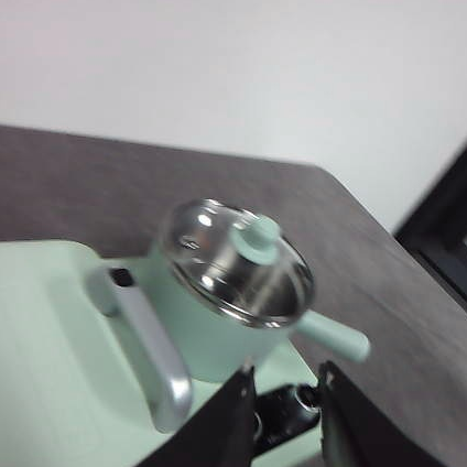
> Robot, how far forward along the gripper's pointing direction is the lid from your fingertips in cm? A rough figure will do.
About 31 centimeters
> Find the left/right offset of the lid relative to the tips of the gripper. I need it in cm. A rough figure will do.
Left: 5 centimeters
